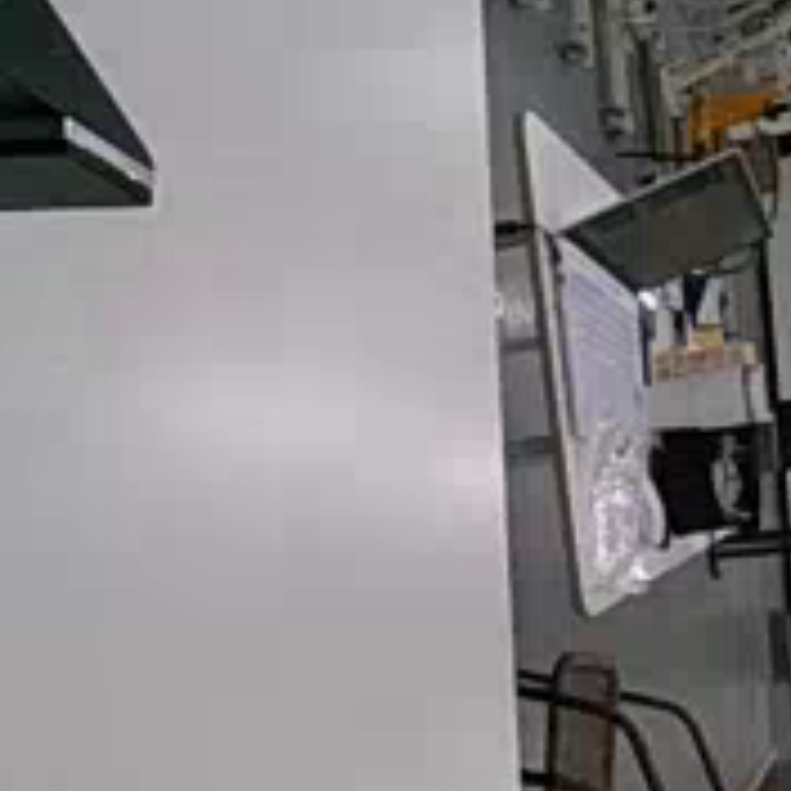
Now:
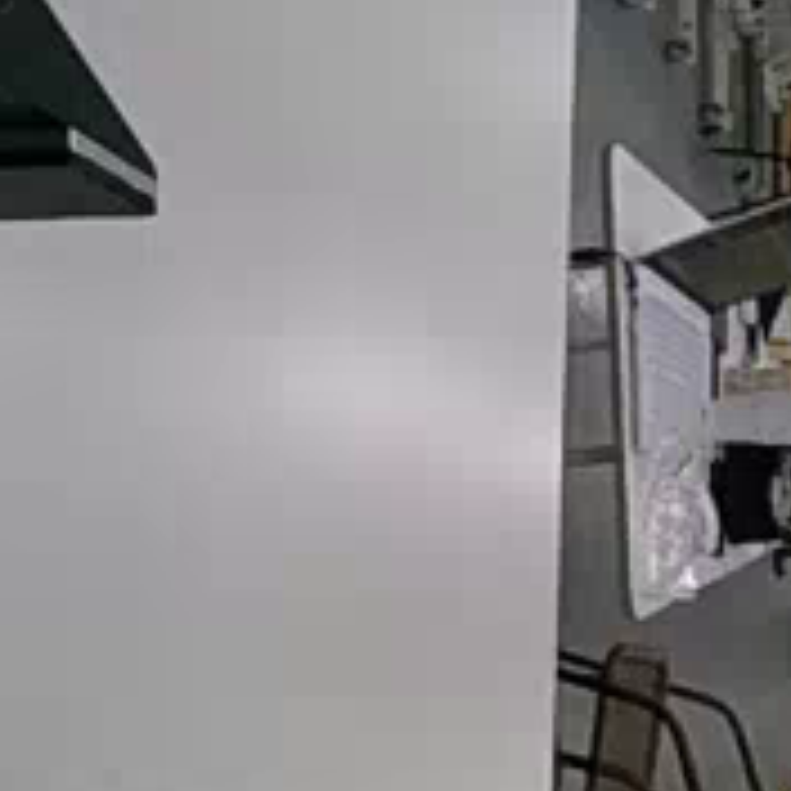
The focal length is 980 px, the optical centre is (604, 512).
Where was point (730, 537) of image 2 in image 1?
[675, 528]
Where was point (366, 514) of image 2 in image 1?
[278, 481]
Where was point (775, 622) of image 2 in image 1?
[717, 622]
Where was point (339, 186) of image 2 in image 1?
[217, 86]
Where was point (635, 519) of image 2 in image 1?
[580, 510]
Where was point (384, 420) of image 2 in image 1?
[293, 369]
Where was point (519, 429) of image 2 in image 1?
[452, 389]
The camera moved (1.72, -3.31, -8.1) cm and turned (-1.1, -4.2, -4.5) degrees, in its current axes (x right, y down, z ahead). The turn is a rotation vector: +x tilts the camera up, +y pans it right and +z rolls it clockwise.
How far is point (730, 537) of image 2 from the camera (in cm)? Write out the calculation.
Match in image 1: (675, 528)
Lens distortion: small
Without the rotation = (675, 528) rotated by (1.1, 4.2, 4.5) degrees = (747, 518)
Parallax in y = 518 - 537 = -19 px
Pixels from centre = 518 - 512 = 6 px
Depth = (focal length · move down - pixels from centre · move ahead) / parallax = (980 · (-3.31) - 6 · (-8.1)) / (-19) = (-3243.8 - (-48.6)) / (-19) = -3195.2 / (-19) = 168.2 cm
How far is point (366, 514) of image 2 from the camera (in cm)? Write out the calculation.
Match in image 1: (278, 481)
Lens distortion: small
Without the rotation = (278, 481) rotated by (1.1, 4.2, 4.5) degrees = (360, 441)
Parallax in y = 441 - 514 = -73 px
Pixels from centre = 441 - 512 = -71 px
Depth = (focal length · move down - pixels from centre · move ahead) / parallax = (980 · (-3.31) - (-71) · (-8.1)) / (-73) = (-3243.8 - 575.1) / (-73) = -3818.9 / (-73) = 52.3 cm
